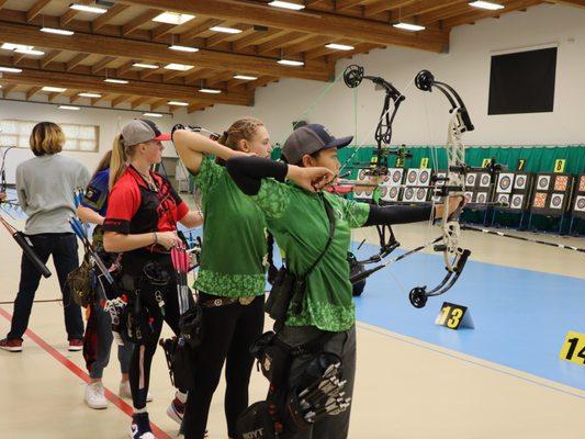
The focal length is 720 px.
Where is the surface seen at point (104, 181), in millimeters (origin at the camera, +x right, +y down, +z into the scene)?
(-862, -174, 3321)

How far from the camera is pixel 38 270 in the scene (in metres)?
4.06

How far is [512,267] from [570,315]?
291cm

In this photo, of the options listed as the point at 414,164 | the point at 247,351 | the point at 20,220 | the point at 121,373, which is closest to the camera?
the point at 247,351

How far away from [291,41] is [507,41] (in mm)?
4978

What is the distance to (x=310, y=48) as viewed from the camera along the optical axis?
1746 centimetres

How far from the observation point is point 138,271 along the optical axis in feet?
9.25

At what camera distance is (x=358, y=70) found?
16.9 ft

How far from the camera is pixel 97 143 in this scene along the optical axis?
2802 centimetres

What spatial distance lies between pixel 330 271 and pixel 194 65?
16233mm

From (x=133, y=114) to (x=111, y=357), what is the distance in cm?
2552

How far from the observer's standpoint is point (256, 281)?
249 centimetres

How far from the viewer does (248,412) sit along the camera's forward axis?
2.13 meters

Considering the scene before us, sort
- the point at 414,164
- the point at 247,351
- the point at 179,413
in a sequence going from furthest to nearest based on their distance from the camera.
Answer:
the point at 414,164
the point at 179,413
the point at 247,351

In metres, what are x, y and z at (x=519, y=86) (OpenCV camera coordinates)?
(4.51, -2.65, 14.25)

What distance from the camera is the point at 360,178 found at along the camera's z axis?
652 cm

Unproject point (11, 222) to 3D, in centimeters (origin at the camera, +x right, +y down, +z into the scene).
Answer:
(-514, 5, 1325)

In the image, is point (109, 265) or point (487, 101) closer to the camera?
point (109, 265)

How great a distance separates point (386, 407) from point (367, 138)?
1543 cm

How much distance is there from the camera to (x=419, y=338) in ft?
16.1

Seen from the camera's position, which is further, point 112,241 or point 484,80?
point 484,80

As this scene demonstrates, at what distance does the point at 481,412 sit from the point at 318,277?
5.78ft

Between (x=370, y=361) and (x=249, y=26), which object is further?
(x=249, y=26)
